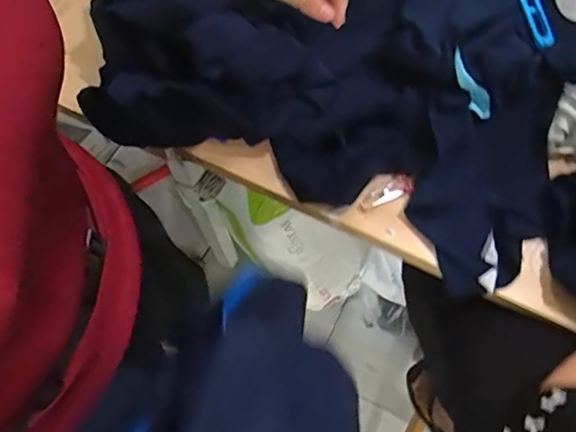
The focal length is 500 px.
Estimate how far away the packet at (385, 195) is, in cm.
59.2
